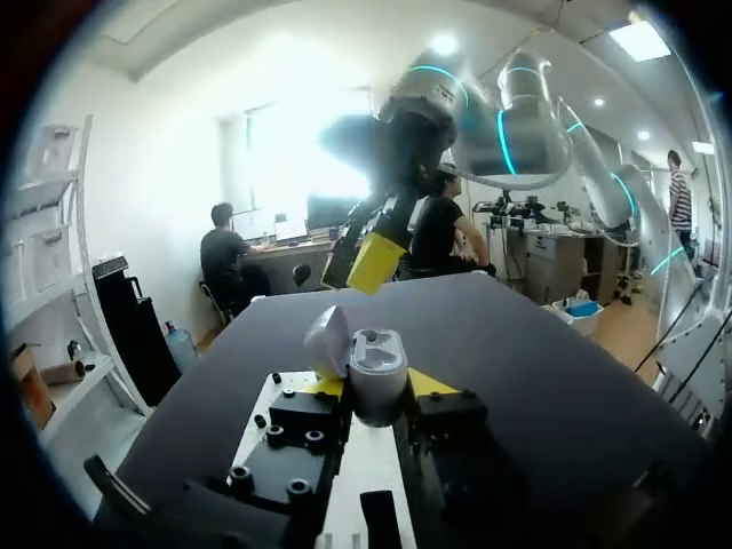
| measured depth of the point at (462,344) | 34 centimeters |
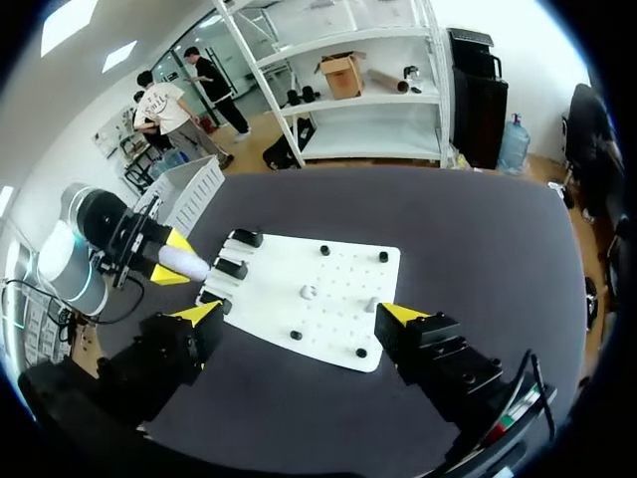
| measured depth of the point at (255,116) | 342 centimeters |
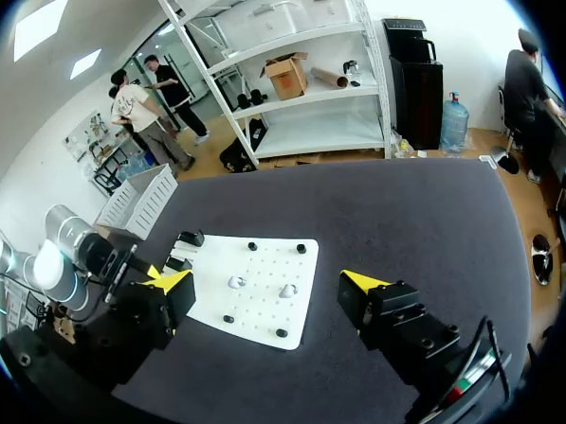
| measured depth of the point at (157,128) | 182 centimeters |
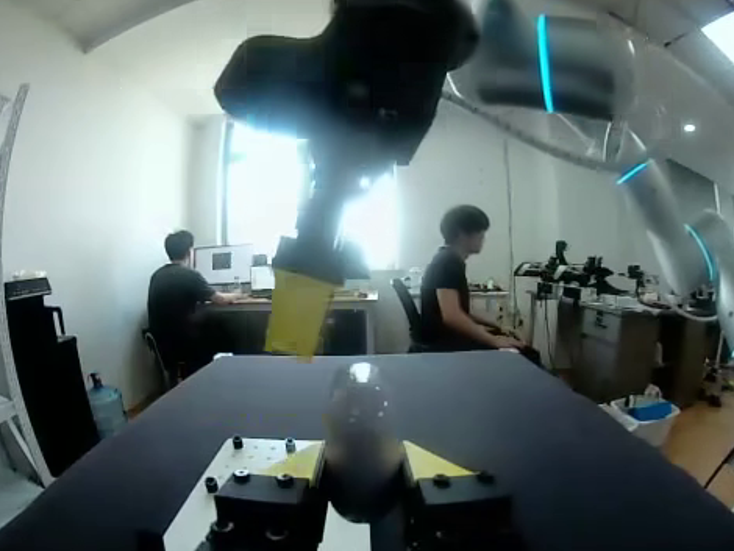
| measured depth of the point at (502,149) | 278 centimeters |
